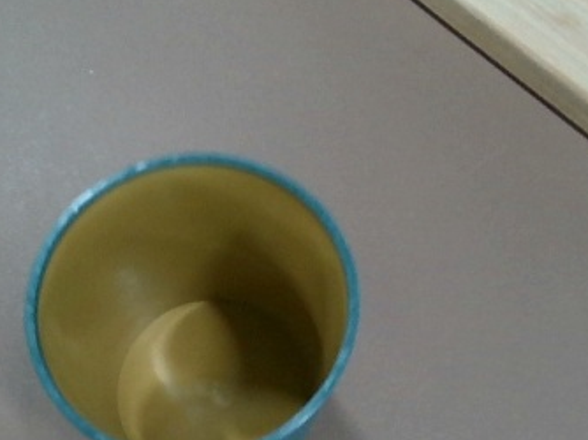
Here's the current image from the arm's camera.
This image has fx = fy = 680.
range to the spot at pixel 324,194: 29 centimeters
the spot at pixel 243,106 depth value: 32 centimeters
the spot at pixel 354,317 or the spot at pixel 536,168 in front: The spot at pixel 354,317
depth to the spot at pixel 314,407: 15 centimeters
